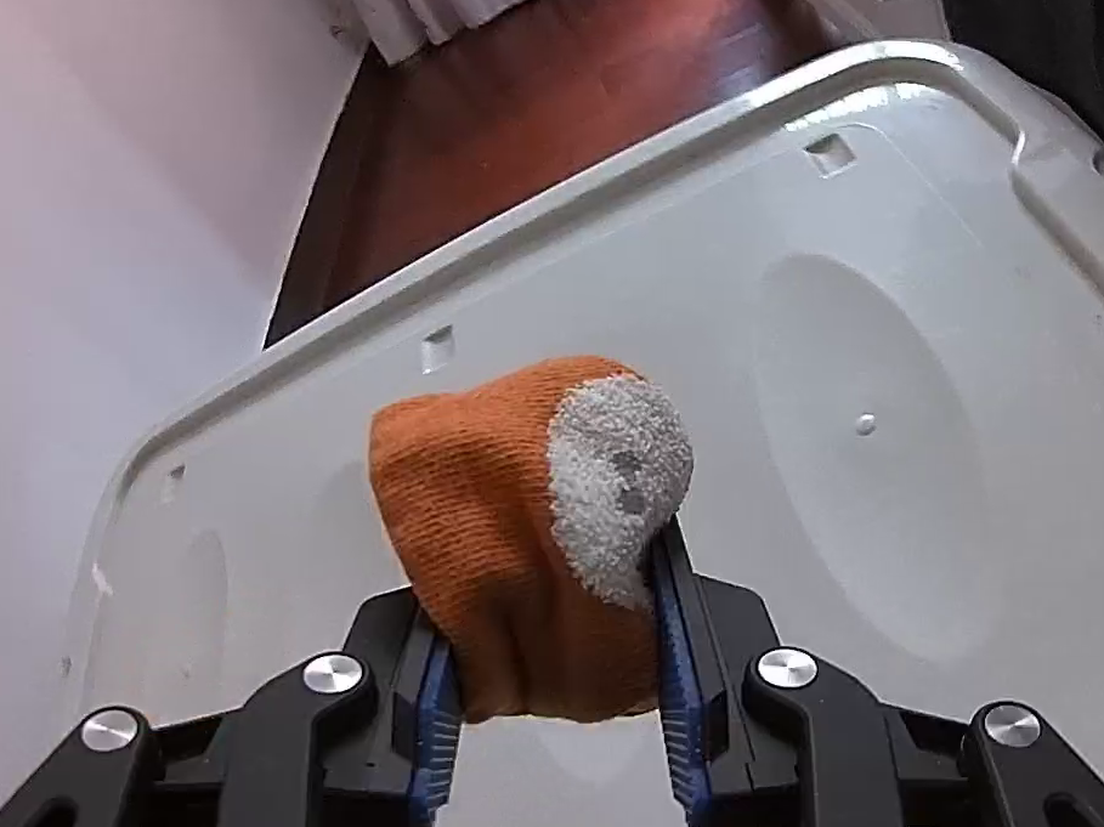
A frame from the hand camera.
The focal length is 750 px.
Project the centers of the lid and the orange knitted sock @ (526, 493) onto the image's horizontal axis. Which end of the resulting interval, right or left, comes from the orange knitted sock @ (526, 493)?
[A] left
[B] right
[A]
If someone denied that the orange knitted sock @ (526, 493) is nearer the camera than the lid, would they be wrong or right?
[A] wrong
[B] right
[A]
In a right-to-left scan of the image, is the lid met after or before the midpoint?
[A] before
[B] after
[A]
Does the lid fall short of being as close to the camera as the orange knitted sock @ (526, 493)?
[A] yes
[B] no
[A]
